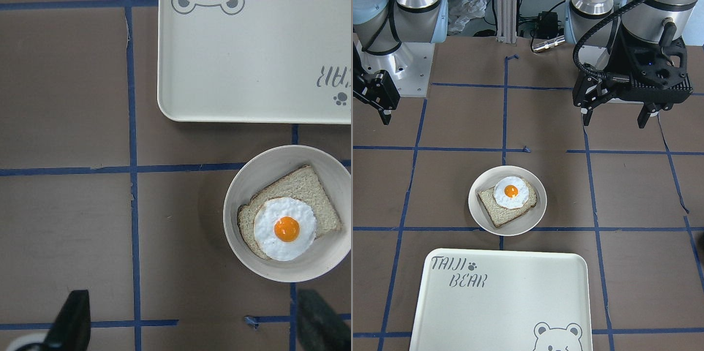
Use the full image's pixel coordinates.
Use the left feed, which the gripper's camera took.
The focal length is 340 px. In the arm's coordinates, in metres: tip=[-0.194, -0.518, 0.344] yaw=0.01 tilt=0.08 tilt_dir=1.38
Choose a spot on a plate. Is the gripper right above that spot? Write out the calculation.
Plate: pixel (326, 262)
Where the gripper would land: (170, 207)
Offset right in the image ~ 0.224 m
Offset up in the image ~ -0.083 m
Image right, in the arm's axes = (cos(yaw), sin(yaw)) = (cos(0.01), sin(0.01)) = (1.000, 0.010)
Image up, in the arm's axes = (-sin(yaw), cos(yaw)) = (-0.010, 1.000)
Move = offset right * image right + offset up * image up = 0.224 * (1.000, 0.010) + (-0.083) * (-0.010, 1.000) = (0.225, -0.081) m
New position = tip + move = (-0.194, -0.518) + (0.225, -0.081) = (0.031, -0.599) m
Distance to move = sqrt(0.225**2 + (-0.081)**2) = 0.239 m
Lined up (within 0.02 m)? 0.239 >= 0.02, so no
